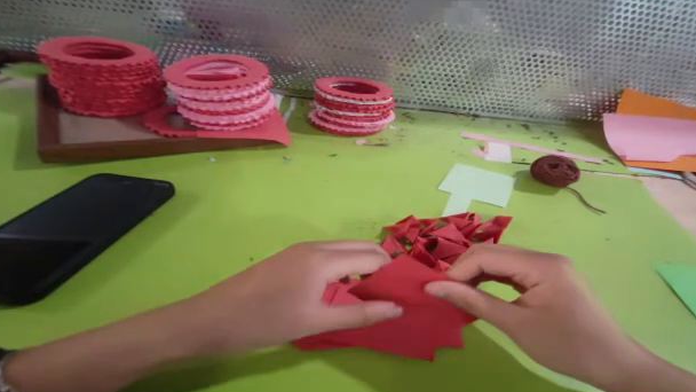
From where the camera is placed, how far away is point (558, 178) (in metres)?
0.397

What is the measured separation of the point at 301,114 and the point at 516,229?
15.68 inches

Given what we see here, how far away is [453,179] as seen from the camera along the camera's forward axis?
1.381ft

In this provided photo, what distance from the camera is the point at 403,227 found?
1.049 ft

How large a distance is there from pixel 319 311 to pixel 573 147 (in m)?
0.558

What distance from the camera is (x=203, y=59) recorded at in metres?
0.481

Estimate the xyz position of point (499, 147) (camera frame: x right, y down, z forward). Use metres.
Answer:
(0.224, -0.093, 0.517)

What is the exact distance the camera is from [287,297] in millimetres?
181

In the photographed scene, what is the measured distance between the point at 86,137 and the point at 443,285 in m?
0.439

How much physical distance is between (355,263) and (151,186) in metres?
0.256

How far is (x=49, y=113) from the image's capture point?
17.70 inches

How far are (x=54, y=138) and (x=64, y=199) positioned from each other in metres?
0.145

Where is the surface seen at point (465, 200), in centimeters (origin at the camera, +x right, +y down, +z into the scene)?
(13.1, 0.7, 38.9)

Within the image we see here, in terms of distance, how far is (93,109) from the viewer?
18.22 inches

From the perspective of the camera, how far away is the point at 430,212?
0.364 meters

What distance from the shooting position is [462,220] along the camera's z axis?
32.8cm

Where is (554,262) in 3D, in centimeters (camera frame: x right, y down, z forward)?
(10.6, 4.5, 17.5)
